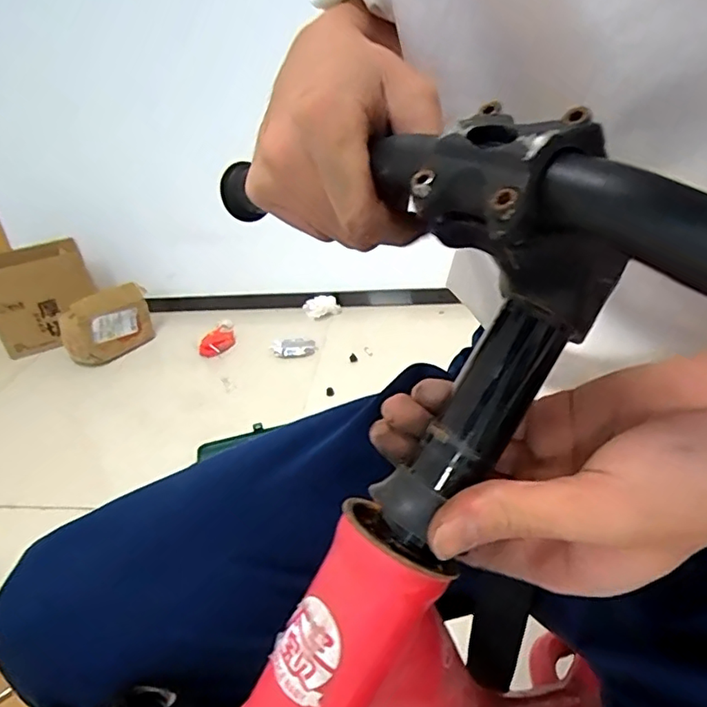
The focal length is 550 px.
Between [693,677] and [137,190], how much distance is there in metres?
1.476

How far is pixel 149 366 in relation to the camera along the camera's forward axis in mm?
1418

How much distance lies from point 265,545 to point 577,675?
0.302 metres

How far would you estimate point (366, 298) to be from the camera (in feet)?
5.292

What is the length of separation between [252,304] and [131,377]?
40.1 centimetres

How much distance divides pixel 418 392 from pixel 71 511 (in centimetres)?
97.2

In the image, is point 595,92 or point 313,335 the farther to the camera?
point 313,335

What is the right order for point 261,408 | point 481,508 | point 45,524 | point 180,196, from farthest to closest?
point 180,196
point 261,408
point 45,524
point 481,508

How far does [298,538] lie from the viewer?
29.1 centimetres

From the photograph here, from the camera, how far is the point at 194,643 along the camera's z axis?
0.262 meters

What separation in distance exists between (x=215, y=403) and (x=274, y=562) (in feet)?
3.286

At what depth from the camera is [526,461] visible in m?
0.225

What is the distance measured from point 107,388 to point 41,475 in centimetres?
30.2

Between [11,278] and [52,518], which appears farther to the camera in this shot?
[11,278]

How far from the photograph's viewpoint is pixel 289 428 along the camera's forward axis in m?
0.354

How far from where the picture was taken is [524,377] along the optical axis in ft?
0.657

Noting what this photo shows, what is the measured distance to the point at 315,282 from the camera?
1.620 m

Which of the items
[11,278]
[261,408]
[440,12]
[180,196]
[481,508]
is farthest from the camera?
[180,196]

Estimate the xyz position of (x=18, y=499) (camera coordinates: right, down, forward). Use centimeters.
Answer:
(-60.2, 26.3, 99.3)

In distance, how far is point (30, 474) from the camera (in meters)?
1.009

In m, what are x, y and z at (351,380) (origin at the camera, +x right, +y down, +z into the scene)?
(-0.006, 0.062, 1.284)

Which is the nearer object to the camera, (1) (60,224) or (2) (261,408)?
(2) (261,408)

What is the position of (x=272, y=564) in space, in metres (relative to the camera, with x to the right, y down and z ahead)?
(-0.042, 0.108, 0.283)
